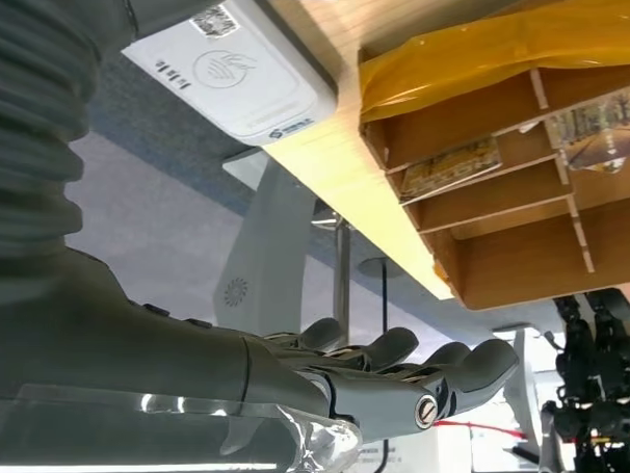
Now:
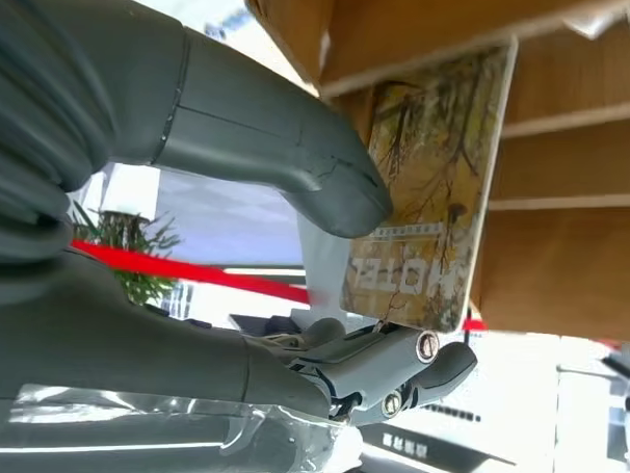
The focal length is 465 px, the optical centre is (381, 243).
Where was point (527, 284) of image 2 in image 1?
[476, 283]
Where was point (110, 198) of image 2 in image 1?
out of view
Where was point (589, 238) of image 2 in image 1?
[507, 250]
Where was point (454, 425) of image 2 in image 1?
out of view
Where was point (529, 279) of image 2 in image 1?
[477, 280]
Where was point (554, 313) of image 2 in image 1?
[495, 295]
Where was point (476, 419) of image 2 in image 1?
out of view
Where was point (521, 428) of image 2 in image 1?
out of view
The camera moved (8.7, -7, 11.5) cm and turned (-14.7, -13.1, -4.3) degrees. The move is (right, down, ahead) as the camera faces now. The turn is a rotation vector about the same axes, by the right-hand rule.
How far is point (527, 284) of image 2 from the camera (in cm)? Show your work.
In image 1: (476, 283)
Lens distortion: small
Without the rotation = (476, 283) rotated by (14.7, 13.1, 4.3) degrees = (597, 173)
Disparity in y = 173 - 284 = -111 px
Pixels from centre = 173 - 243 = -70 px
Depth = (focal length × move down - pixels from centre × move ahead) / disparity = (465 × (-7) - (-70) × 11.5) / (-111) = (-3255 - (-805)) / (-111) = -2450 / (-111) = 22.1 cm
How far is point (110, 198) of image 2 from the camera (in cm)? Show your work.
In image 1: out of view, so can't triangulate
Estimated depth ≈ 256.8 cm
